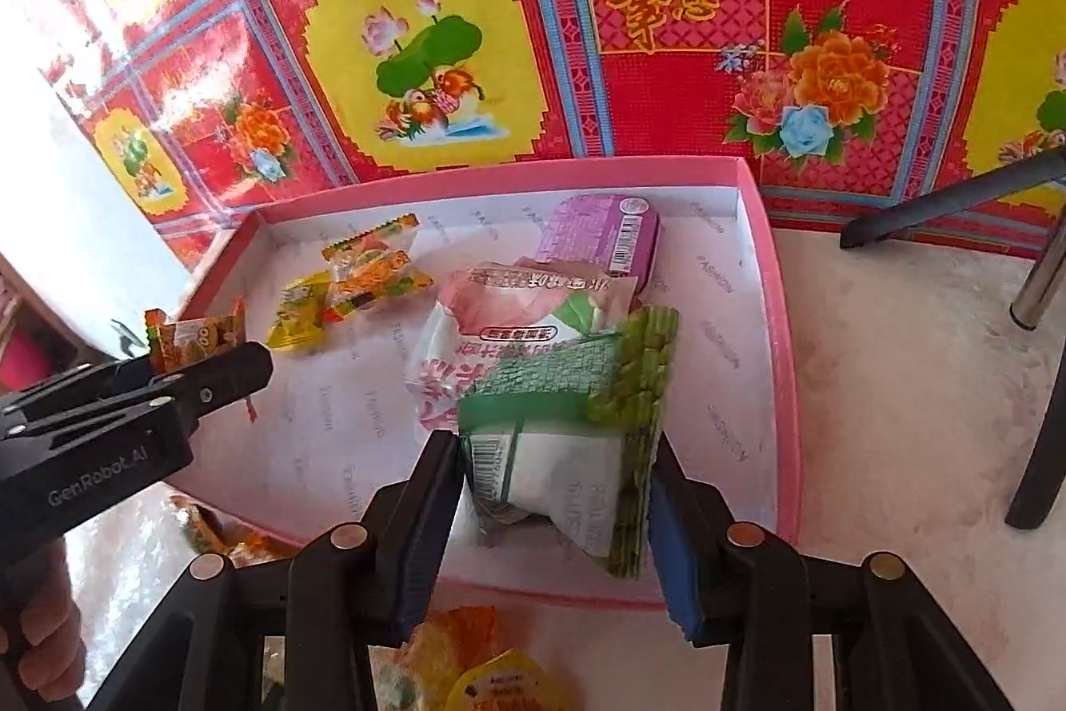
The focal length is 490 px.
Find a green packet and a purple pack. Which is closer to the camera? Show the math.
Green packet: pixel (560, 429), depth ≈ 10.0 cm
Purple pack: pixel (609, 231), depth ≈ 19.3 cm
Depths: 10.0 < 19.3
Closer to the camera: green packet
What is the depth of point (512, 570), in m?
0.135
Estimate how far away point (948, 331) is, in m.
0.153
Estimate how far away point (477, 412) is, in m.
0.108
